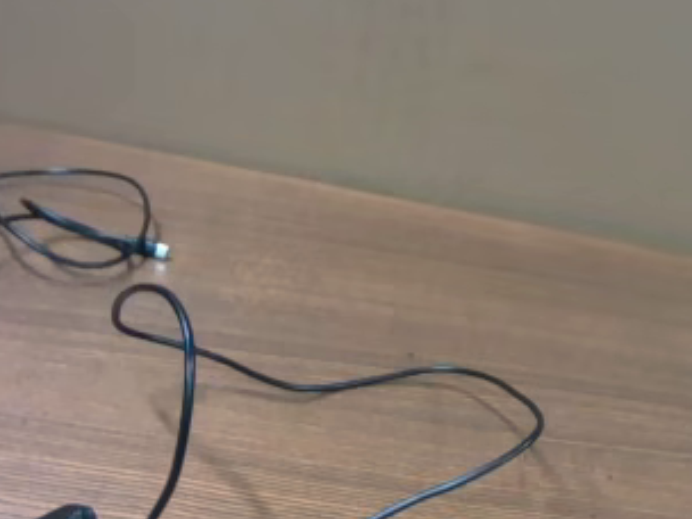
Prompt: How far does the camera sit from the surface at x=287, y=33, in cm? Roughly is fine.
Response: 59

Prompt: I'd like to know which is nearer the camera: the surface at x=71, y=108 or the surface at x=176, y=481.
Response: surface at x=176, y=481

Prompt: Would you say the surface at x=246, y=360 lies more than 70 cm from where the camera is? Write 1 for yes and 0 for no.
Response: 0

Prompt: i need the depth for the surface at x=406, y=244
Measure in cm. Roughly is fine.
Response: 55

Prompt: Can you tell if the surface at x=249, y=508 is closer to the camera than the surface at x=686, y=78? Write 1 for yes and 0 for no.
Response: 1

